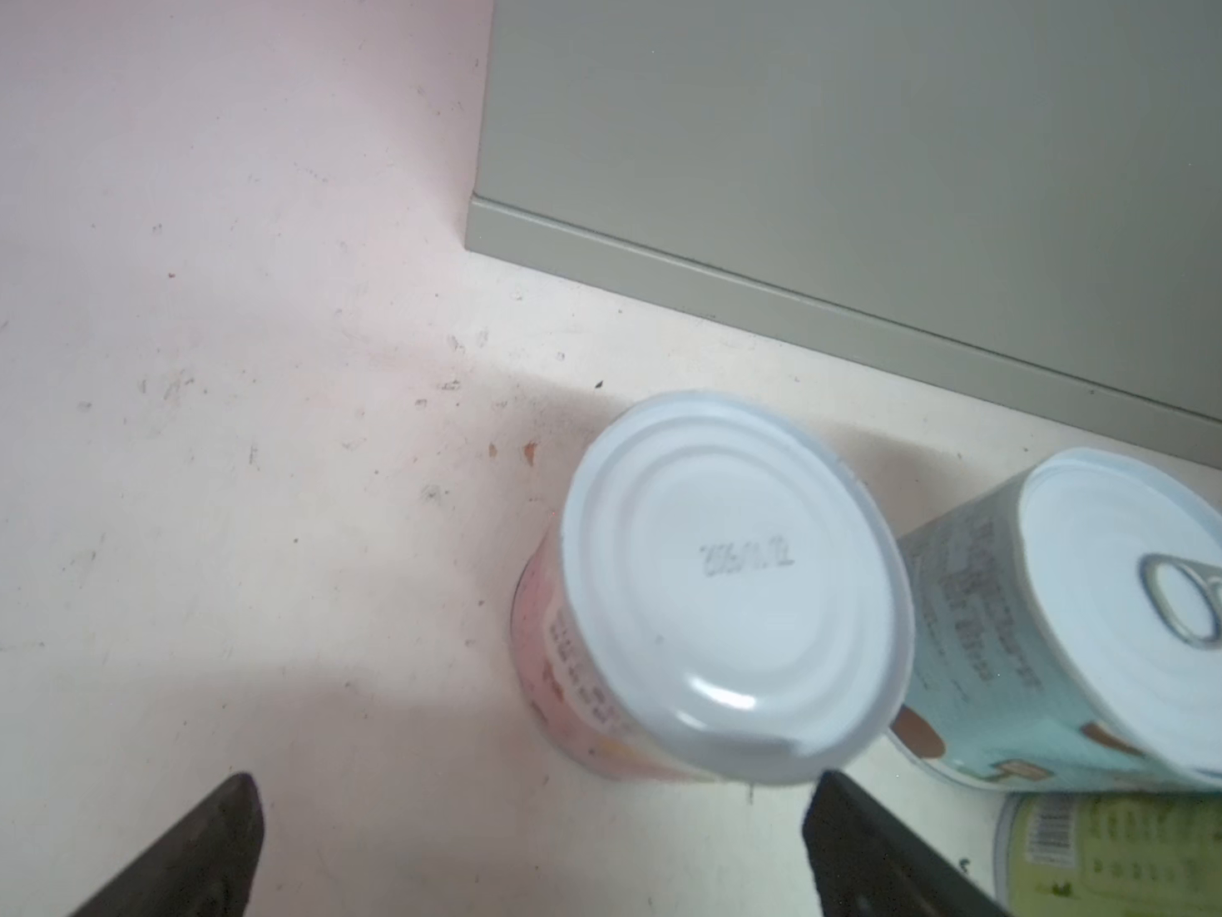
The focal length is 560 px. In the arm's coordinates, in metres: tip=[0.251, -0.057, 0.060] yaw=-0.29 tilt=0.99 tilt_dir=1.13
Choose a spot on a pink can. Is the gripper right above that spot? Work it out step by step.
Pink can: pixel (724, 587)
Where the gripper would land: (481, 816)
Gap right in the image ≈ 0.039 m
Gap up in the image ≈ 0.037 m
Image right, in the arm's axes = (cos(yaw), sin(yaw)) = (cos(-0.29), sin(-0.29)) = (0.958, -0.286)
Image up, in the arm's axes = (-sin(yaw), cos(yaw)) = (0.286, 0.958)
Move = gap right · image right + gap up · image up = 0.039 · (0.958, -0.286) + 0.037 · (0.286, 0.958) = (0.048, 0.024) m
Target = tip + move = (0.251, -0.057) + (0.048, 0.024) = (0.299, -0.033) m
Distance to move = √(0.048² + 0.024²) = 0.054 m
Lined up (within 0.02 m)? 0.054 ≥ 0.02, so no
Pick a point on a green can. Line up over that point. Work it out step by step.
Green can: pixel (1155, 891)
Where the gripper would land: (481, 816)
Gap right in the image ≈ 0.146 m
Gap up in the image ≈ -0.015 m
Image right, in the arm's axes = (cos(yaw), sin(yaw)) = (cos(-0.29), sin(-0.29)) = (0.958, -0.286)
Image up, in the arm's axes = (-sin(yaw), cos(yaw)) = (0.286, 0.958)
Move = gap right · image right + gap up · image up = 0.146 · (0.958, -0.286) + (-0.015) · (0.286, 0.958) = (0.136, -0.056) m
Target = tip + move = (0.251, -0.057) + (0.136, -0.056) = (0.387, -0.113) m
Distance to move = √(0.136² + (-0.056)²) = 0.147 m
Lined up already (within 0.02 m)? 0.147 ≥ 0.02, so no
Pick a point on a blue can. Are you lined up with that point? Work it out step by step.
Blue can: pixel (1146, 622)
Where the gripper would land: (481, 816)
Gap right in the image ≈ 0.143 m
Gap up in the image ≈ 0.035 m
Image right, in the arm's axes = (cos(yaw), sin(yaw)) = (cos(-0.29), sin(-0.29)) = (0.958, -0.286)
Image up, in the arm's axes = (-sin(yaw), cos(yaw)) = (0.286, 0.958)
Move = gap right · image right + gap up · image up = 0.143 · (0.958, -0.286) + 0.035 · (0.286, 0.958) = (0.147, -0.007) m
Target = tip + move = (0.251, -0.057) + (0.147, -0.007) = (0.398, -0.064) m
Distance to move = √(0.147² + (-0.007)²) = 0.147 m
Lined up (within 0.02 m)? 0.147 ≥ 0.02, so no
